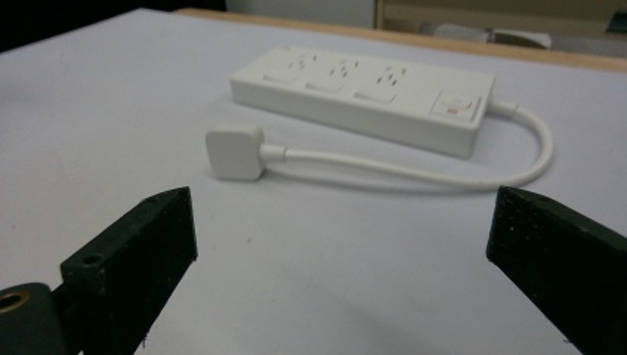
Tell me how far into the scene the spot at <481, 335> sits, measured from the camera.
135mm

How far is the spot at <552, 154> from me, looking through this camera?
217mm

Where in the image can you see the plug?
<235, 153>

